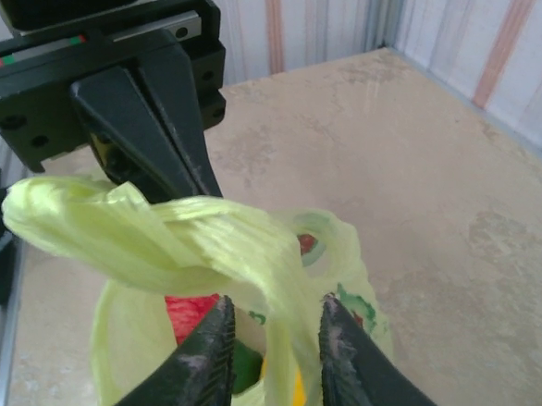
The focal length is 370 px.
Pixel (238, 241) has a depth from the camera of 11 centimetres.
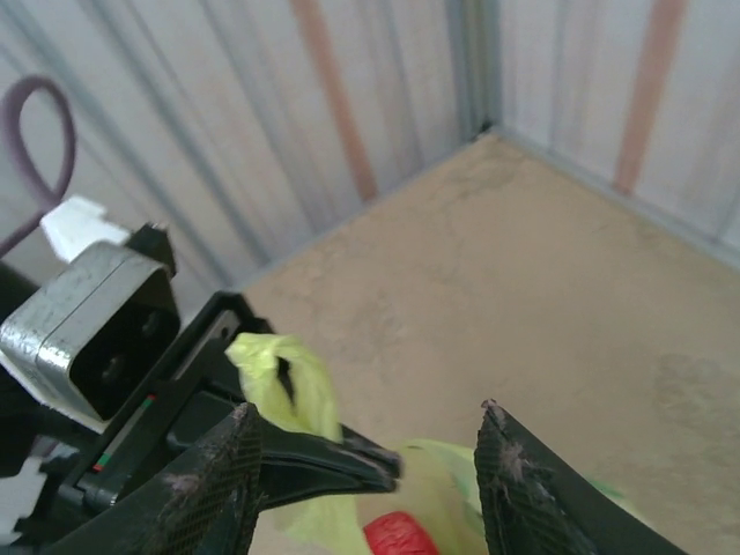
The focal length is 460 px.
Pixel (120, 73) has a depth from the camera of 54 centimetres.
